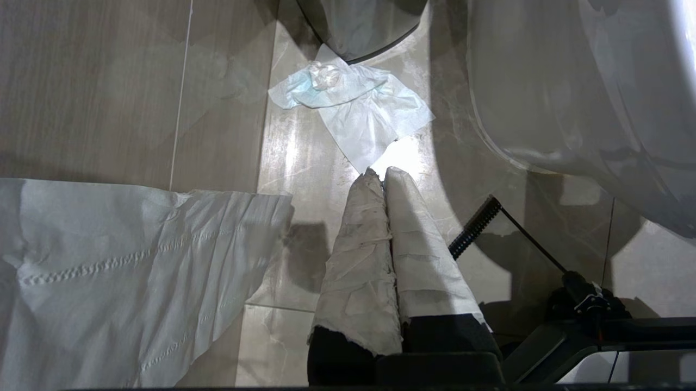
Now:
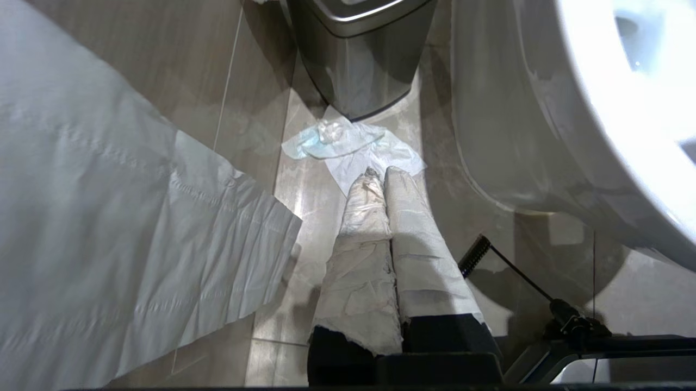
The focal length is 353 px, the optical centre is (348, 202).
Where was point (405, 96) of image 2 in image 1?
[413, 33]
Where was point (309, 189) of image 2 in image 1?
[300, 144]
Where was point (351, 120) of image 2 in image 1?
[349, 62]
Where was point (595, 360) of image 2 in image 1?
[615, 353]
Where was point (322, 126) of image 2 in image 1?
[314, 69]
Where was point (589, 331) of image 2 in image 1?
[606, 311]
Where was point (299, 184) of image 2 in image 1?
[289, 137]
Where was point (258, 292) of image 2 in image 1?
[237, 301]
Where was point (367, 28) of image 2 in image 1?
out of view
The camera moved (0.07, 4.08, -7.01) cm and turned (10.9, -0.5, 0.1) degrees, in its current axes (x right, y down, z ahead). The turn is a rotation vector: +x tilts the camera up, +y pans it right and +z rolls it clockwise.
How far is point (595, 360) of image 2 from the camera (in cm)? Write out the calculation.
Match in image 1: (615, 353)
Lens distortion: small
Corrected for the turn = (615, 353) rotated by (-10.9, 0.5, -0.1) degrees = (650, 442)
Shift in y = 442 - 360 = 82 px
Pixels from centre = 442 - 202 = 240 px
Depth = (focal length · move down - pixels from centre · move ahead) / shift = (353 · 4.08 - 240 · (-7.01)) / 82 = (1440.24 - (-1682.4)) / 82 = 3122.64 / 82 = 38.1 cm
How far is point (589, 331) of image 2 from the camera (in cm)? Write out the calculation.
Match in image 1: (606, 311)
Lens distortion: small
Corrected for the turn = (606, 311) rotated by (-10.9, 0.5, -0.1) degrees = (633, 391)
Shift in y = 391 - 331 = 60 px
Pixels from centre = 391 - 202 = 189 px
Depth = (focal length · move down - pixels from centre · move ahead) / shift = (353 · 4.08 - 189 · (-7.01)) / 60 = (1440.24 - (-1324.89)) / 60 = 2765.13 / 60 = 46.1 cm
